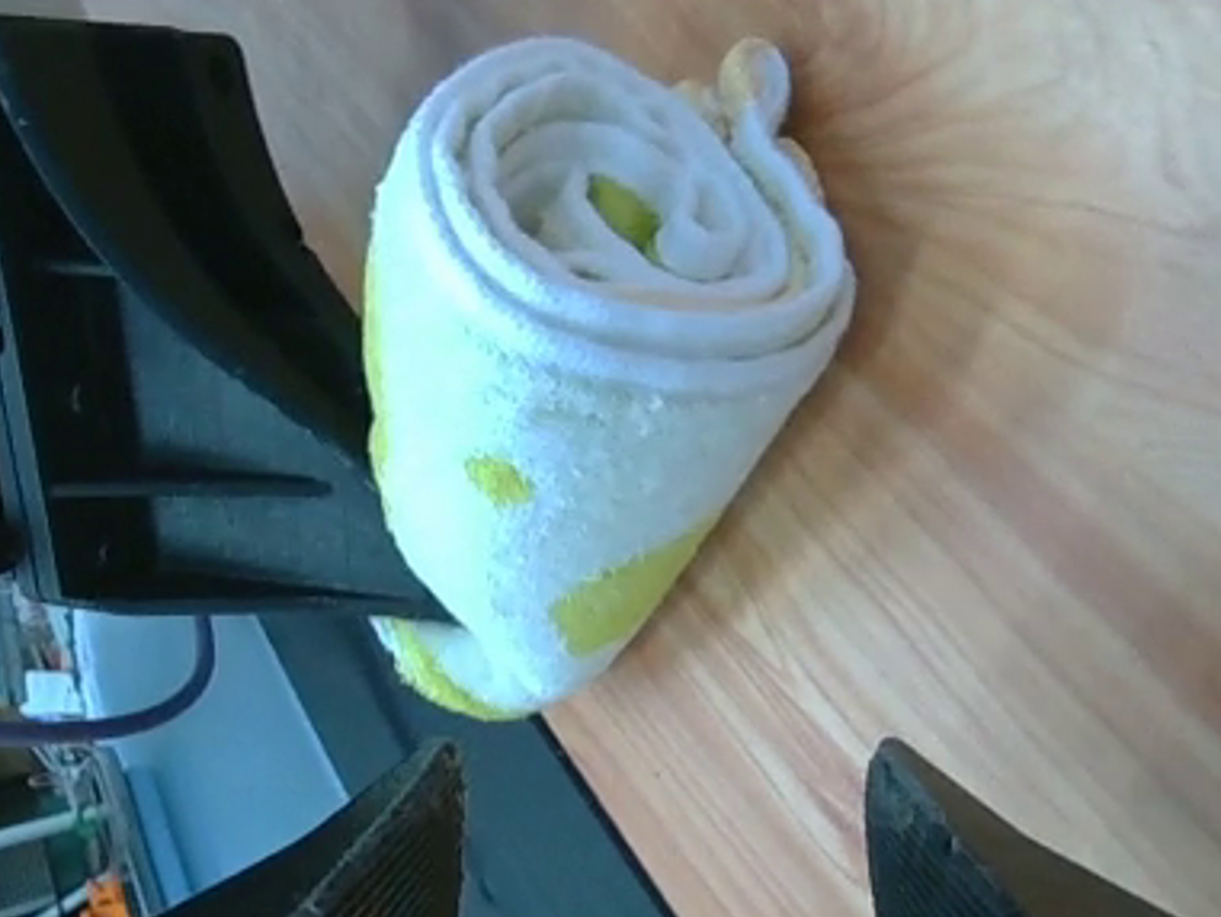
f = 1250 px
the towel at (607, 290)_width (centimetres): 6.2
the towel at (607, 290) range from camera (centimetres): 14.7
